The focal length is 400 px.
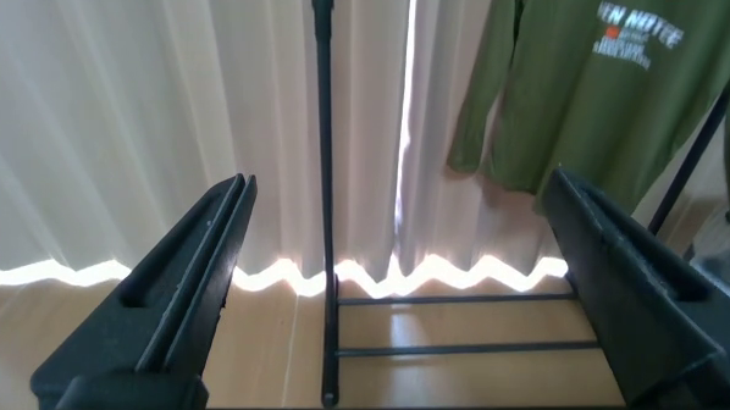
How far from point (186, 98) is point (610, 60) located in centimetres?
83.3

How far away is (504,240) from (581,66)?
595mm

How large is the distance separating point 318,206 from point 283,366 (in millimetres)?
409

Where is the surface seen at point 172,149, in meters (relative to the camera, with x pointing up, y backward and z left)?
(0.133, -0.962, 0.459)

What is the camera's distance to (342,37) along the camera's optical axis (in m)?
0.833

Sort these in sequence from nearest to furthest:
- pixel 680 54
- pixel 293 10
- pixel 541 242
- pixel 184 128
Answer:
pixel 680 54 < pixel 293 10 < pixel 184 128 < pixel 541 242

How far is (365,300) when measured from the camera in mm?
1146

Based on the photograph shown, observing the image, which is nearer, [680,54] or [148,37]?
[680,54]

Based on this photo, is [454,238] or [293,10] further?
[454,238]

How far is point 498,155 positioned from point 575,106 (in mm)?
202

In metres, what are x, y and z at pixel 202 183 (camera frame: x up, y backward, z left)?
(0.056, -1.048, 0.424)

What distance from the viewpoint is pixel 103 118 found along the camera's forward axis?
35.32 inches

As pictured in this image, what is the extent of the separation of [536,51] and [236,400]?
3.218 ft

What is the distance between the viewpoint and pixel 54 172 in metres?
0.997

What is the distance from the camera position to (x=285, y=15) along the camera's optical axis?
76.2cm

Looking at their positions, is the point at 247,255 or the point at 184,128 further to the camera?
the point at 247,255

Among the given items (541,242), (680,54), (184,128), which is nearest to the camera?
(680,54)

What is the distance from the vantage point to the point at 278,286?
1.195 metres

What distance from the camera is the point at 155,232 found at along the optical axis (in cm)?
110.6

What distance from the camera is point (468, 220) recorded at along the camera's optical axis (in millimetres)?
1089

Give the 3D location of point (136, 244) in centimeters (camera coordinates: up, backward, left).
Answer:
(-11.2, -114.2, 64.8)

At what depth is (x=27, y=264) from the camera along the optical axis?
3.999 ft

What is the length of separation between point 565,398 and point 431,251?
49.3 cm
